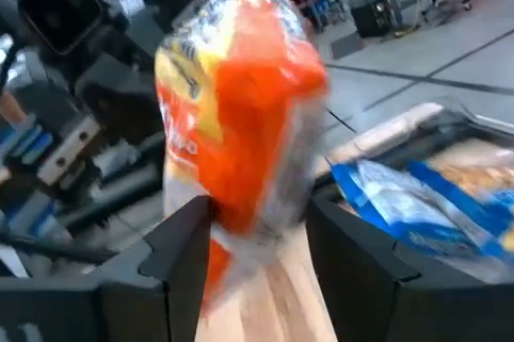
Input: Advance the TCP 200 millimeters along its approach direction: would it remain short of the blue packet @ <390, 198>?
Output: Nope.
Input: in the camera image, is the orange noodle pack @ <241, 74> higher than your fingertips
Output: Yep.
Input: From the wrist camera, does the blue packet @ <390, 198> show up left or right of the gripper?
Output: Going by the photo, right.
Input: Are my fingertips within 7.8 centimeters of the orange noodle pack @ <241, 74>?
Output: Yep.
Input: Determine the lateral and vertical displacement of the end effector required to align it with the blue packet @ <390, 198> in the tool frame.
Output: It's 116 millimeters right and 69 millimeters down in the gripper's frame.
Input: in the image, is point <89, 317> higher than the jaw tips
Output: Nope.
